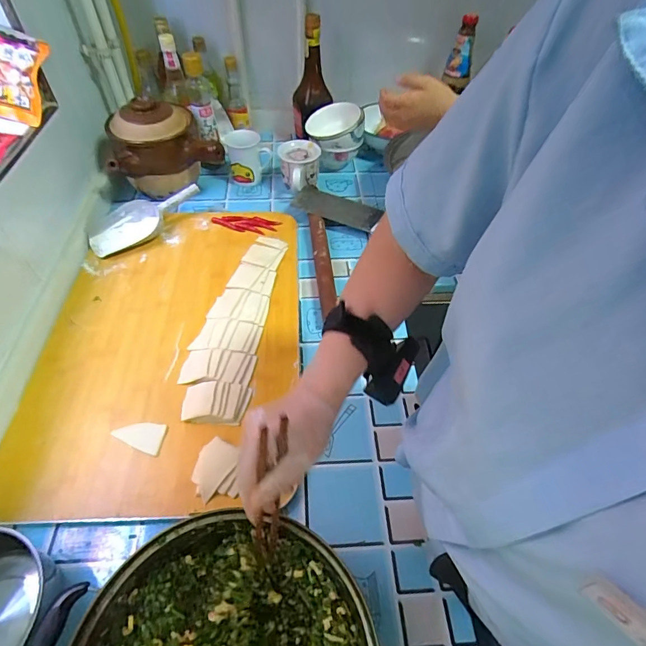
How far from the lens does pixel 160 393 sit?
1.962ft

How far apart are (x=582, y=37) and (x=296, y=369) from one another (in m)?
0.514

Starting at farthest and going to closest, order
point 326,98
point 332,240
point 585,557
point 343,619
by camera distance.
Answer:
point 326,98
point 332,240
point 343,619
point 585,557

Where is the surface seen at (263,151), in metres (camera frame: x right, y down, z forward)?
(-0.125, -0.363, 0.874)

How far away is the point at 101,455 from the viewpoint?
21.21 inches

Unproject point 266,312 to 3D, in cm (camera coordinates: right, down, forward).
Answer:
(-9.3, -1.7, 68.0)

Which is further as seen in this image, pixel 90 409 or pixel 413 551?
pixel 90 409

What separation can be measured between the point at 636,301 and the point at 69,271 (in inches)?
32.37

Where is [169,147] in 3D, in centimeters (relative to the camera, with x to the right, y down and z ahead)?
(-29.4, -33.6, 79.1)

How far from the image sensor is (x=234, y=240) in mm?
801

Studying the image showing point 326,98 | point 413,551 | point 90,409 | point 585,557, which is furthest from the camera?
point 326,98

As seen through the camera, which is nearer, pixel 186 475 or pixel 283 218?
pixel 186 475

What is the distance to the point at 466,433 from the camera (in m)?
0.225

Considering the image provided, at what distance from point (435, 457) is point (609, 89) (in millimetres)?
214

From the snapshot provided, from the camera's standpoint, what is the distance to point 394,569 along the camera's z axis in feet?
1.566

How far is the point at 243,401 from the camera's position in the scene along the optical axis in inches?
22.87

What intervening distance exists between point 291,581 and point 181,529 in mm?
127

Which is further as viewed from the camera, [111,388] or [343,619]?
[111,388]

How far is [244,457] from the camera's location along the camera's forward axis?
1.105 ft

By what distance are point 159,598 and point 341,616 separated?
0.186m

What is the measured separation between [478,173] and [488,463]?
6.82 inches

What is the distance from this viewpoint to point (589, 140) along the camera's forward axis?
174mm

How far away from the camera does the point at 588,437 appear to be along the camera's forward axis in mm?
178
